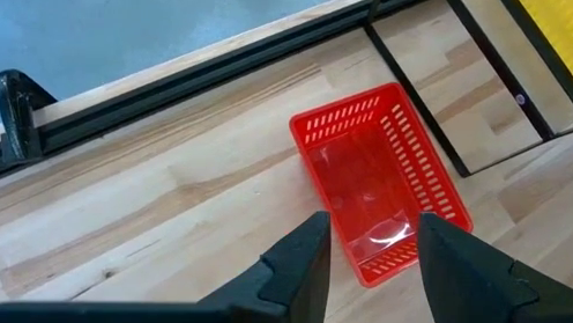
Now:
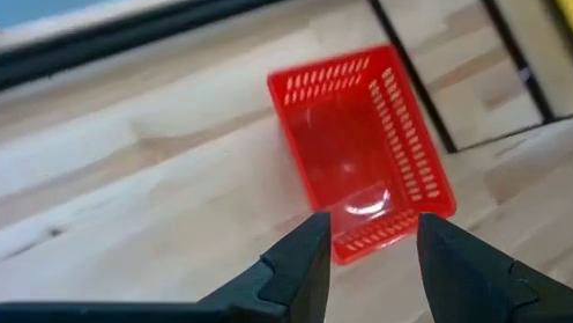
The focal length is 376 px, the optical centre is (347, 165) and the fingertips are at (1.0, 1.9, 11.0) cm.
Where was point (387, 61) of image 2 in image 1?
[395, 98]
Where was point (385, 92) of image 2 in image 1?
[396, 125]
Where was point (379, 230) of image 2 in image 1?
[401, 254]
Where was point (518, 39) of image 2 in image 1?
[508, 69]
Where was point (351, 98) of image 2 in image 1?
[366, 134]
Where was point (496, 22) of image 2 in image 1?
[484, 54]
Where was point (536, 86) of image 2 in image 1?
[531, 108]
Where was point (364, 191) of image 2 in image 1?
[387, 221]
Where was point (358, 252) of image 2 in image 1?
[383, 275]
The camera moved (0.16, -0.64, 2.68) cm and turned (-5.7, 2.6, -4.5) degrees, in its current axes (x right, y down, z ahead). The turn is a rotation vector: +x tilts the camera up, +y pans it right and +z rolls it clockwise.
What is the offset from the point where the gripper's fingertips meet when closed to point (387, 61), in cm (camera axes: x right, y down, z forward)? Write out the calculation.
Match in image 1: (395, 98)
Lens distortion: small
Corrected for the turn = (395, 98) rotated by (5.7, -2.6, 4.5) degrees = (385, 62)
Parallax in x = 385 - 387 = -2 px, too small to triangulate
Depth ≈ 32.2 cm
Right of the camera = (x - centre x) · depth / focal length = (387 - 347) · 32.2 / 376 = 3.4 cm
Down from the camera = (y - centre y) · depth / focal length = (61 - 165) · 32.2 / 376 = -8.9 cm
Offset = (right, down, depth) - fingertips = (3.4, -8.9, 32.2) - (1.0, 1.9, 11.0) = (2.4, -10.8, 21.2) cm
Would the fingertips close on that exact spot? no
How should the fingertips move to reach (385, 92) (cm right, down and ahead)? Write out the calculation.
Match in image 1: (396, 125)
Lens distortion: small
Corrected for the turn = (396, 125) rotated by (5.7, -2.6, 4.5) degrees = (384, 90)
Parallax in y = 90 - 92 = -2 px, too small to triangulate
Depth ≈ 33.9 cm
Right of the camera = (x - centre x) · depth / focal length = (385 - 347) · 33.9 / 376 = 3.4 cm
Down from the camera = (y - centre y) · depth / focal length = (92 - 165) · 33.9 / 376 = -6.6 cm
Offset = (right, down, depth) - fingertips = (3.4, -6.6, 33.9) - (1.0, 1.9, 11.0) = (2.4, -8.5, 22.9) cm
Would the fingertips close on that exact spot? no
